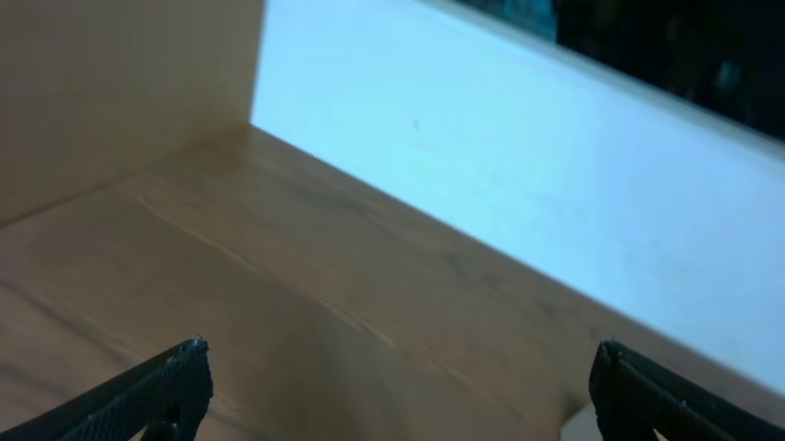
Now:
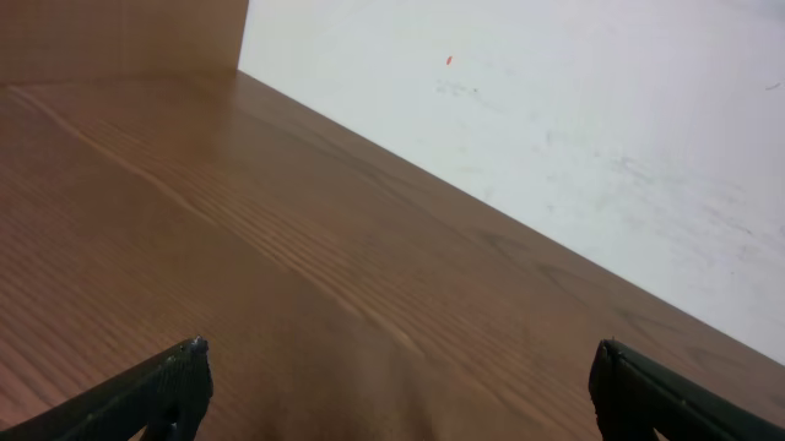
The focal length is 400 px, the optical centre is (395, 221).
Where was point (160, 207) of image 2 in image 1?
[229, 267]
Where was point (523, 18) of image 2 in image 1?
[467, 97]
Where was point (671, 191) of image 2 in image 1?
[579, 217]
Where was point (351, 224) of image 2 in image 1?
[352, 261]
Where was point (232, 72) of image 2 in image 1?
[245, 128]
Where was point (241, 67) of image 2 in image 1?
[253, 122]
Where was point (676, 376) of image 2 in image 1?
on the gripper
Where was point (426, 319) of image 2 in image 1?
[404, 326]
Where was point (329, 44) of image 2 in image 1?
[323, 108]
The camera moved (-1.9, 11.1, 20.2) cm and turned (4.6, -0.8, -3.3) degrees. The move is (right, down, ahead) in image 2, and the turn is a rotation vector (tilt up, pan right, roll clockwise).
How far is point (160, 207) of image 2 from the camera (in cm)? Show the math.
Match in image 1: (229, 267)
Lens distortion: small
With the camera's turn undone = (229, 267) rotated by (-4.6, 0.8, 3.3) degrees = (230, 290)
Shift in y = 290 - 207 = 83 px
Pixels from centre = 290 - 221 = 69 px
Depth = (focal length * move down - pixels from centre * move ahead) / shift = (400 * 11.1 - 69 * 20.2) / 83 = (4440 - 1393.8) / 83 = 3046.2 / 83 = 36.7 cm
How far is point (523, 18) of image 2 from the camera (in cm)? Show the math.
Match in image 1: (467, 97)
Lens distortion: small
With the camera's turn undone = (467, 97) rotated by (-4.6, 0.8, 3.3) degrees = (477, 136)
Shift in y = 136 - 18 = 118 px
Pixels from centre = 136 - 221 = -85 px
Depth = (focal length * move down - pixels from centre * move ahead) / shift = (400 * 11.1 - (-85) * 20.2) / 118 = (4440 - (-1717)) / 118 = 6157 / 118 = 52.2 cm
